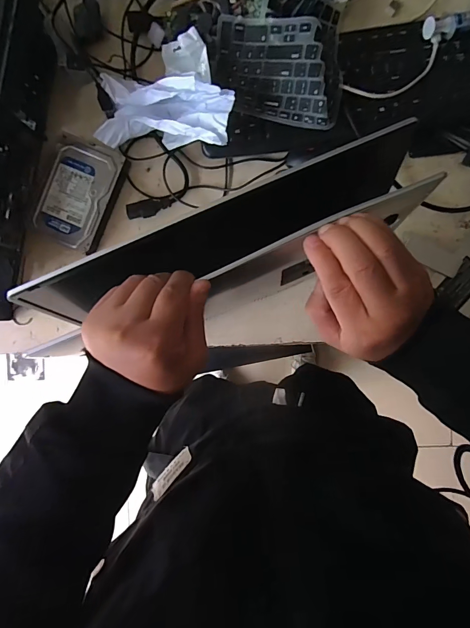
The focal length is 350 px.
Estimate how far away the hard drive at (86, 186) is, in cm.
49.0
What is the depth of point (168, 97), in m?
0.407
